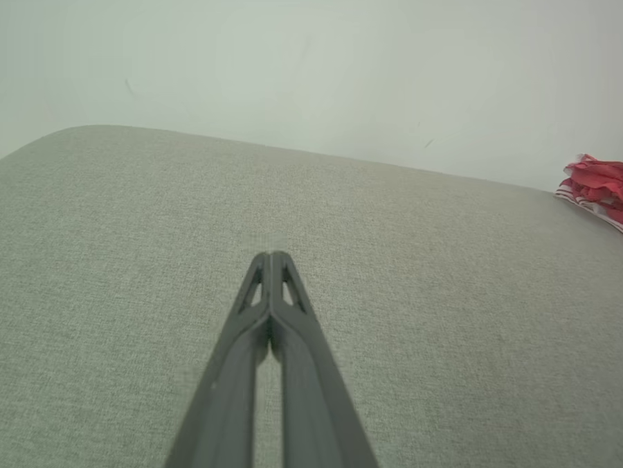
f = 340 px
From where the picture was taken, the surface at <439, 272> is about 0.287 metres away.
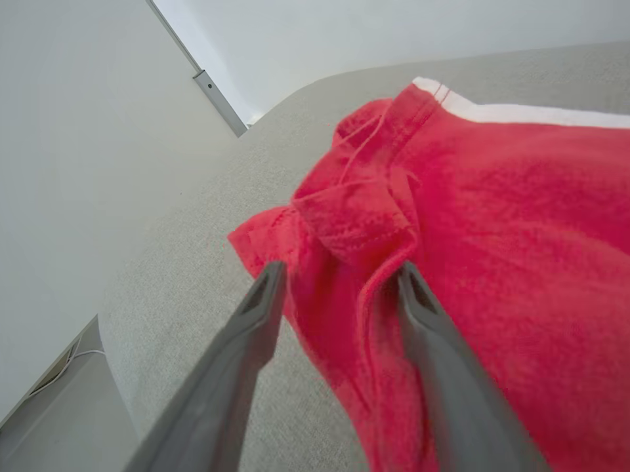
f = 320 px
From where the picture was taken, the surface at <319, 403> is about 0.140 metres away.
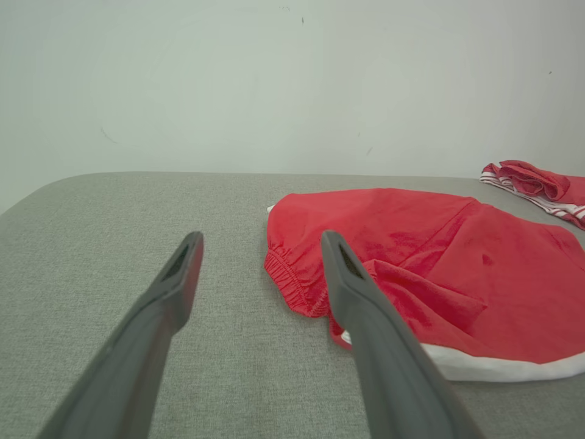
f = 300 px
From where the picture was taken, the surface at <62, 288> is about 0.229 metres away.
